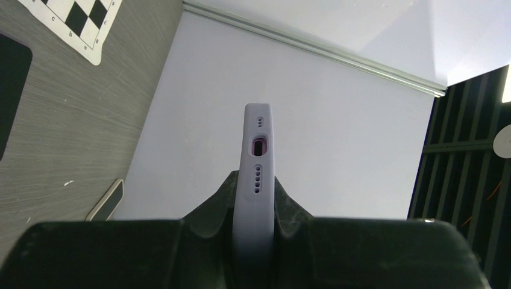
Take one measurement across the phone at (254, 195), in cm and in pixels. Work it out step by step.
Real size ≈ 1.3 cm
Opposite edges: (235, 195), (273, 195)
Apparent size = 273 - 235 = 38 px
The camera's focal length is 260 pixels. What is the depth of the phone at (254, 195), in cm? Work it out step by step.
Depth = focal length * real size / apparent size = 260 * 1.3 / 38 = 8.9 cm
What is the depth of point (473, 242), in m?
1.857
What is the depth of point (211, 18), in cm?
84.8
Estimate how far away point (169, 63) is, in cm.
82.3
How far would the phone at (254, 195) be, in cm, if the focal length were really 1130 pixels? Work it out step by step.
Depth = focal length * real size / apparent size = 1130 * 1.3 / 38 = 38.7 cm
